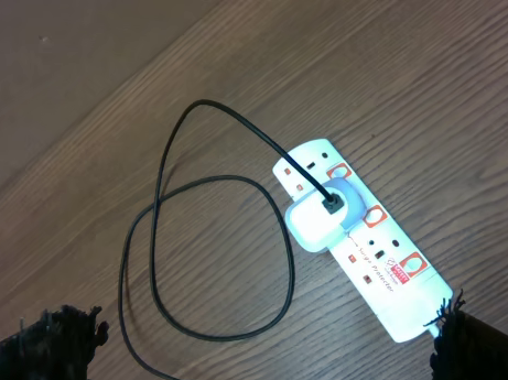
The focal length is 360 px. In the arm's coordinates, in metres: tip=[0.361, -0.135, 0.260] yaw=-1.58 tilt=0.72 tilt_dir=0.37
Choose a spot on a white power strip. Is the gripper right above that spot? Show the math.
White power strip: at (396, 279)
Going straight down, the gripper lands at: (355, 293)
Offset right in the picture: about 0.038 m
Offset up in the picture: about 0.012 m
Picture right, in the arm's axes = (cos(yaw), sin(yaw)) = (cos(-1.58), sin(-1.58)) = (-0.009, -1.000)
Picture up, in the arm's axes = (-sin(yaw), cos(yaw)) = (1.000, -0.009)
Move = offset right * picture right + offset up * picture up = 0.038 * (-0.009, -1.000) + 0.012 * (1.000, -0.009) = (0.012, -0.038) m
Target = tip + move = (0.361, -0.135) + (0.012, -0.038) = (0.373, -0.173) m
Length of the move = sqrt(0.012^2 + (-0.038)^2) = 0.040 m
Lined up (within 0.02 m)? 0.040 >= 0.02, so no
